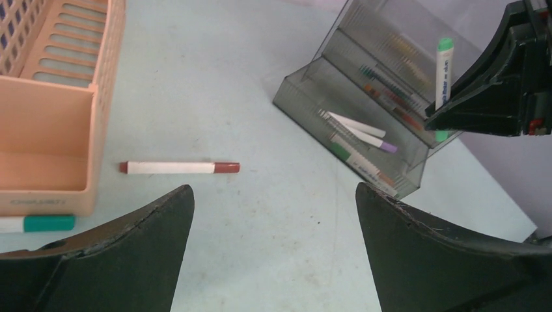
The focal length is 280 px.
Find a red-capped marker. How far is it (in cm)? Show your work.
Location: (129, 167)
Endpoints: (119, 167), (239, 167)
Size in the image = 239 - 119 = 120 px
Physical size ≈ 12.2 cm
Distance = focal length · physical size / size in the image = 280 · 12.2 / 120 = 28.5 cm
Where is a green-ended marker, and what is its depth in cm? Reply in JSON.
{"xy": [31, 223], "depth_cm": 21.0}
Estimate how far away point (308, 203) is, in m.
0.348
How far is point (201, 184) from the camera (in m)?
0.302
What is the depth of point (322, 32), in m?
0.681
